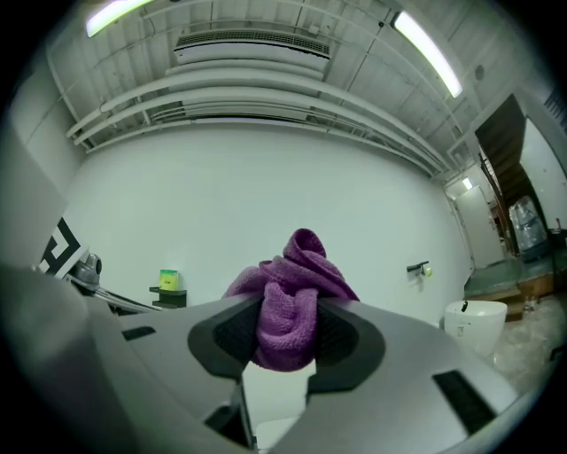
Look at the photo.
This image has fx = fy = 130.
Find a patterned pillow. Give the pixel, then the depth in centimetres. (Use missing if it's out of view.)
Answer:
missing
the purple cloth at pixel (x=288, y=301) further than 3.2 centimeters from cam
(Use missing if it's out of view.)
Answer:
Yep
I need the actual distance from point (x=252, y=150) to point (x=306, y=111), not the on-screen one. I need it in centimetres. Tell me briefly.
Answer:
The vector from point (x=252, y=150) to point (x=306, y=111) has a length of 68.8 centimeters.
